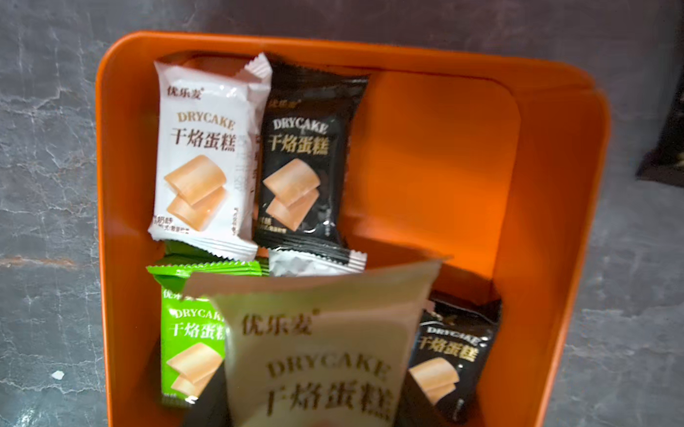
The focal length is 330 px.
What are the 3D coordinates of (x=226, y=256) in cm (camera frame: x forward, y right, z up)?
(16.1, -5.8, -2.0)

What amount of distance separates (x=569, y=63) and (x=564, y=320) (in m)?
0.117

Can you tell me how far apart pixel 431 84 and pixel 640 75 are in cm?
10.0

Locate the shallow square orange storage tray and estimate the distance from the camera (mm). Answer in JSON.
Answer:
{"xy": [556, 257], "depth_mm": 142}

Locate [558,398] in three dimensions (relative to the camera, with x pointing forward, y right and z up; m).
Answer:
(0.218, 0.125, -0.100)

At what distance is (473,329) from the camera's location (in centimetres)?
18.0

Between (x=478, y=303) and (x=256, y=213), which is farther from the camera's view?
(x=478, y=303)

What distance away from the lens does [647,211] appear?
19.2cm

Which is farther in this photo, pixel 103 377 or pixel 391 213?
pixel 103 377

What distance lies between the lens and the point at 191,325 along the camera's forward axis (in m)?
0.166

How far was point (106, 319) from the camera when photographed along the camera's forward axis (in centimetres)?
13.7

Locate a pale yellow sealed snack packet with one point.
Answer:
(316, 375)

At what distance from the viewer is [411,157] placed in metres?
0.180

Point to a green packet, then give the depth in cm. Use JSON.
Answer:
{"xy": [189, 343], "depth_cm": 16.8}

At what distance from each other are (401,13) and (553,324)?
14.5 centimetres

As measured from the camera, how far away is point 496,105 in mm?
175

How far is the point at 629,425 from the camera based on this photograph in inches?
8.76

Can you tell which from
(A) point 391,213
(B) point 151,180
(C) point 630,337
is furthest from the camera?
(C) point 630,337

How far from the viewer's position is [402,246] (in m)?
0.191

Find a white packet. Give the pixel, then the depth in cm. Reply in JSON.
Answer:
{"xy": [200, 155], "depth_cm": 14.6}

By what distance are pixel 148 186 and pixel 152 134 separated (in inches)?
0.96
